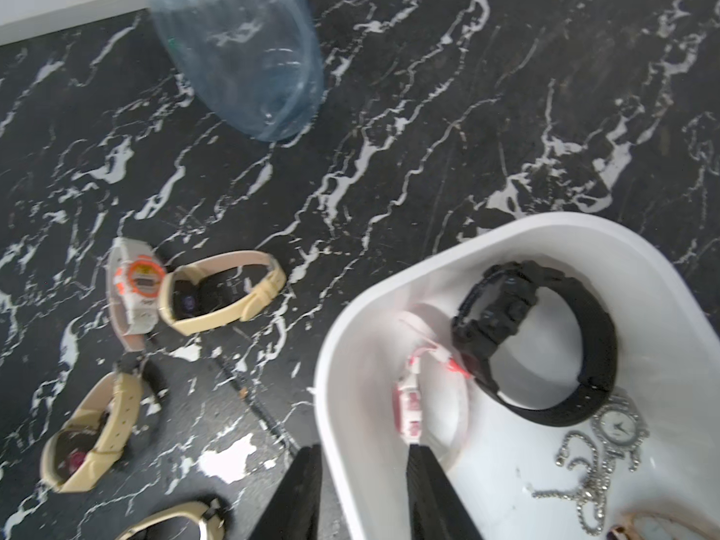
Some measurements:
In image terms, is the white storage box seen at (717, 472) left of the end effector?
no
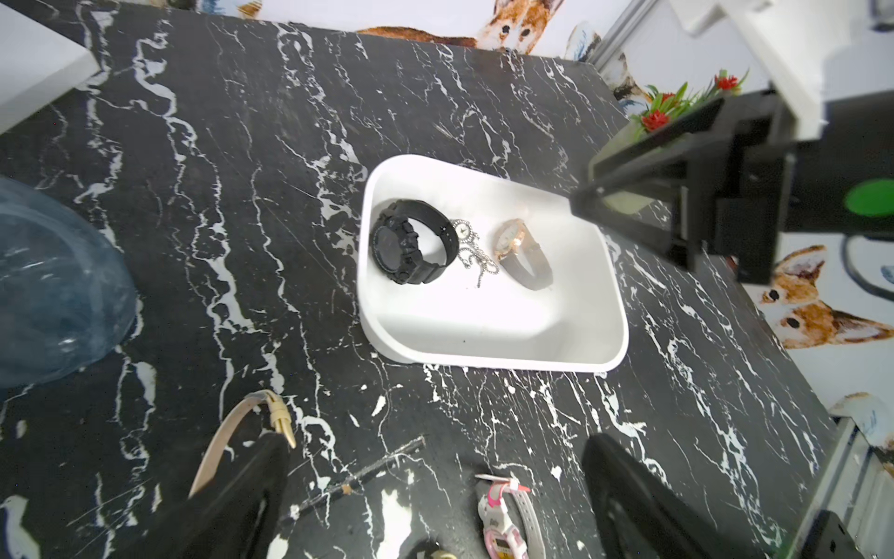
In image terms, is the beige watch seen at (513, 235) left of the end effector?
no
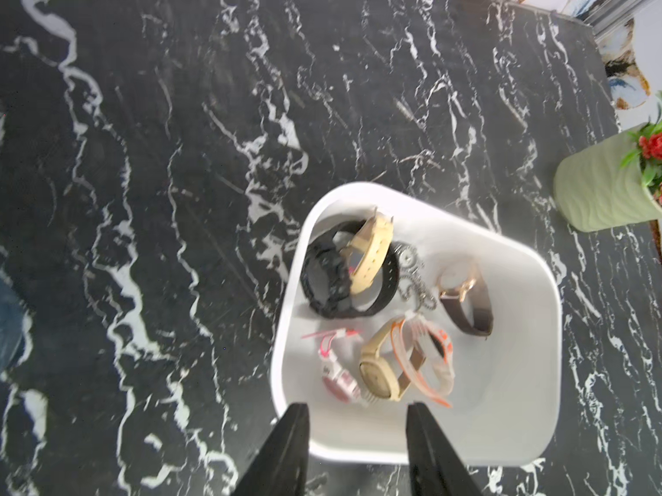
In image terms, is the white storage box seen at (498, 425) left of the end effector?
no
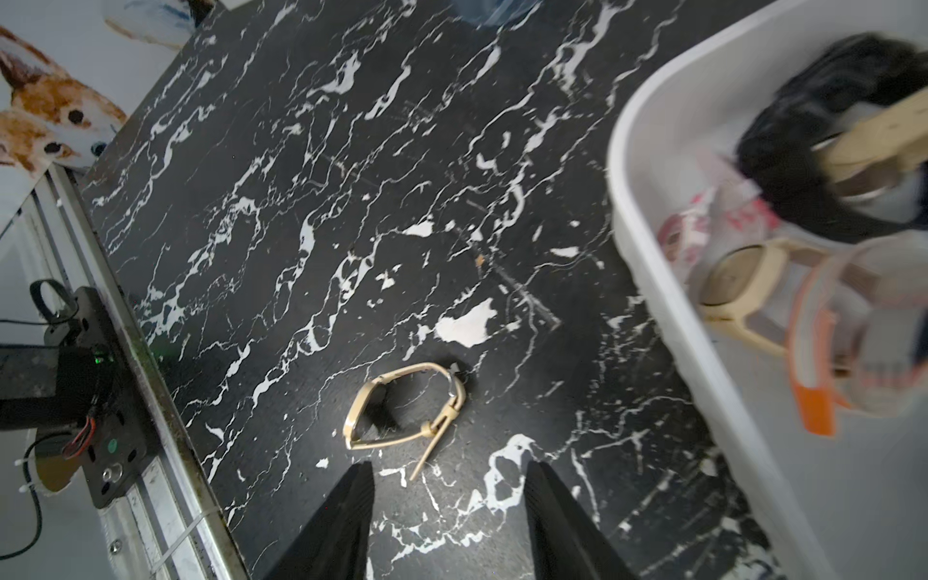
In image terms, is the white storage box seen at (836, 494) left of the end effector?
no
